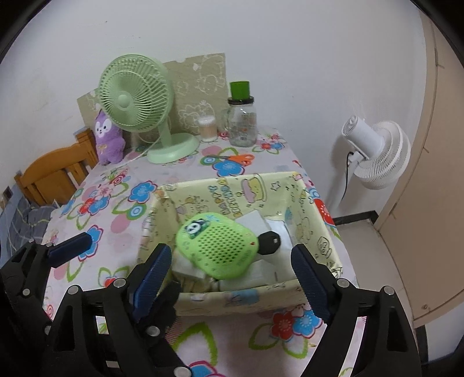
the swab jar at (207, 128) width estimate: 58mm
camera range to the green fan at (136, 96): 304mm
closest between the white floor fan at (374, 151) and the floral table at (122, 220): the floral table
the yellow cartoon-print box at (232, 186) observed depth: 238mm
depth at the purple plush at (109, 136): 476mm
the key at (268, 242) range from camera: 194mm
